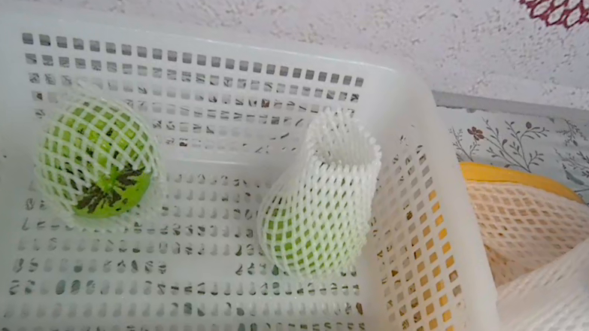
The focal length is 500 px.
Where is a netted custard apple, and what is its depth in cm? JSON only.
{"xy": [97, 168], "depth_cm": 33.3}
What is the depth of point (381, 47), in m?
0.544
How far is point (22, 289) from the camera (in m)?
0.342
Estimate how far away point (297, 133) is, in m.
0.428
